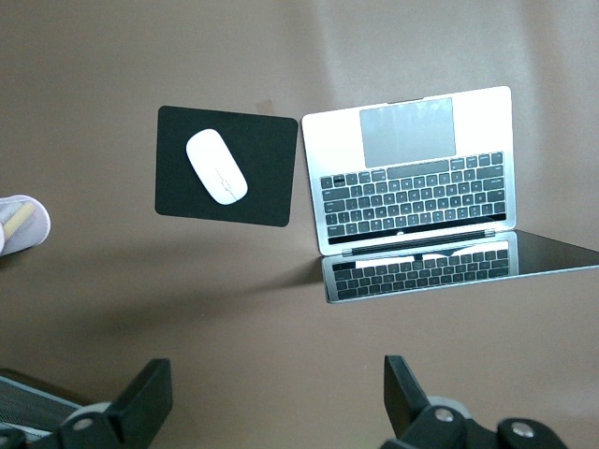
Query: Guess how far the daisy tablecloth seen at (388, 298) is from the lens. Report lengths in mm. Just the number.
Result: not in view
Query: Give the depth of the silver-grey laptop seen at (412, 182) relative to the camera. Report lengths in mm. Just the number.
Result: 537
